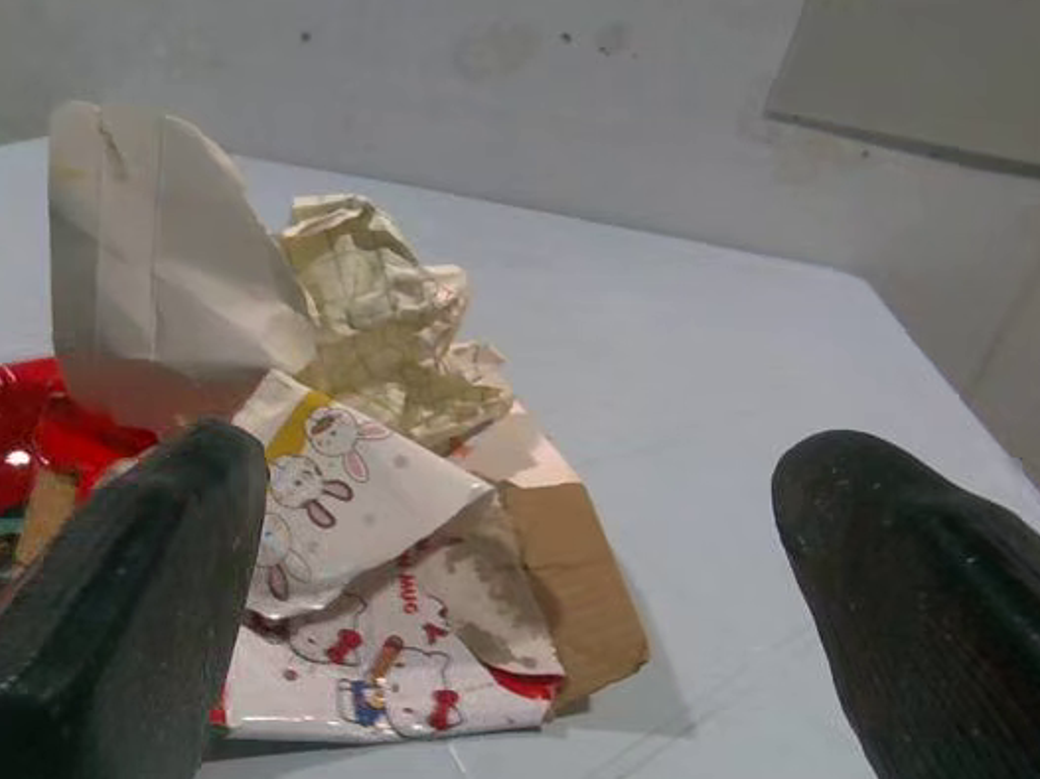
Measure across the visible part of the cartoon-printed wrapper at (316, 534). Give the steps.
Physical size ≈ 6.0 cm
Endpoints: (270, 618), (378, 425)
Size in the image = sqrt((378 - 270)^2 + (618 - 425)^2) = 221 px
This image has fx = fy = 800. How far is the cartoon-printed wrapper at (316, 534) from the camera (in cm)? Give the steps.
Distance from the camera = focal length * physical size / size in the image = 800 * 6.0 / 221 = 21.7 cm
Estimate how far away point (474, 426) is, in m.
0.289
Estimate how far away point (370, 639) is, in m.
0.228
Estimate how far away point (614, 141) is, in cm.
81.4
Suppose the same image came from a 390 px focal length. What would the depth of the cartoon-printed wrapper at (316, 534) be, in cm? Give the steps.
Distance from the camera = focal length * physical size / size in the image = 390 * 6.0 / 221 = 10.6 cm
